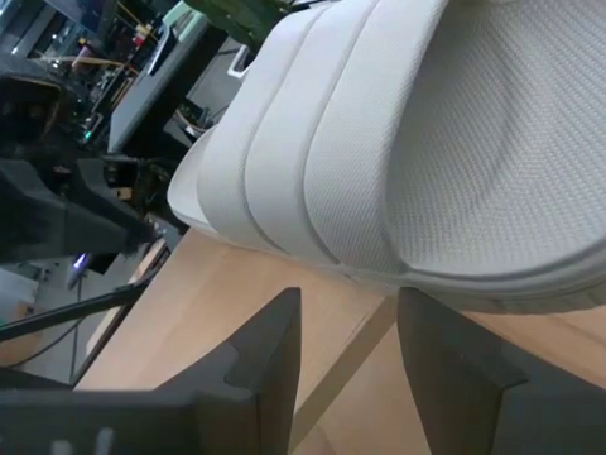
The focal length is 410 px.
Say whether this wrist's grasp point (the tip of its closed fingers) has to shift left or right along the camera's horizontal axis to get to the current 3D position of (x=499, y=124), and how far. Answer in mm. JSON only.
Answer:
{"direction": "right", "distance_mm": 34}

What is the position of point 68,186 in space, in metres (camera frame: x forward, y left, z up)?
(0.270, 0.151, 0.026)

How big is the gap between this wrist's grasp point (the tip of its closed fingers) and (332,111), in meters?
0.051

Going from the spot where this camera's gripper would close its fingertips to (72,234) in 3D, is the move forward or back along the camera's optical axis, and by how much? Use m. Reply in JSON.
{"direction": "forward", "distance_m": 0.123}

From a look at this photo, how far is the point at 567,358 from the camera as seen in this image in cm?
21.6

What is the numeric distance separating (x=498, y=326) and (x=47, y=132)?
0.323m

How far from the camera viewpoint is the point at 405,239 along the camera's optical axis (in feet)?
0.341

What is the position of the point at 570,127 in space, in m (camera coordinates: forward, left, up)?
(0.090, -0.061, 0.023)

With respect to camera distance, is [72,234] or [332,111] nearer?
[332,111]

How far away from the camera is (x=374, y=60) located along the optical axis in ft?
0.345

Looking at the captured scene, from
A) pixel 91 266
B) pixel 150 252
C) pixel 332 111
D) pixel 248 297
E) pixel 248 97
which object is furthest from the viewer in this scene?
pixel 91 266

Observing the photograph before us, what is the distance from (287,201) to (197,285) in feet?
0.488

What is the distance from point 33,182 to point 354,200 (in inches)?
8.43

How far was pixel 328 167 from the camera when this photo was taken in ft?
0.350

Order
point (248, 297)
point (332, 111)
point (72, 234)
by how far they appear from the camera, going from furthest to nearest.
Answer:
point (72, 234)
point (248, 297)
point (332, 111)

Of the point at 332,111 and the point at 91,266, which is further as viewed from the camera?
the point at 91,266

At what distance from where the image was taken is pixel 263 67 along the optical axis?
5.67 inches

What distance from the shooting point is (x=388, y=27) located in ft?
0.347

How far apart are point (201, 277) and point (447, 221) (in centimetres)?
17.8

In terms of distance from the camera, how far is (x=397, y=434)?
0.874ft

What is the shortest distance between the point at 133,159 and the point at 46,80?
0.092m

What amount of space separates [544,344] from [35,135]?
1.128ft

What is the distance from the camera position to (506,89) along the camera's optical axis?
0.332ft

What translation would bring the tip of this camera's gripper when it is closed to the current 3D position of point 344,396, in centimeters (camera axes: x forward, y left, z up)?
(20.4, -1.7, -11.0)

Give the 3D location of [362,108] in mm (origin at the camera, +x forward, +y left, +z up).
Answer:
(102, -15, 30)

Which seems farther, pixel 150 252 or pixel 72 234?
pixel 150 252

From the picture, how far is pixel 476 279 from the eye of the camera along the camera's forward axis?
3.67 inches
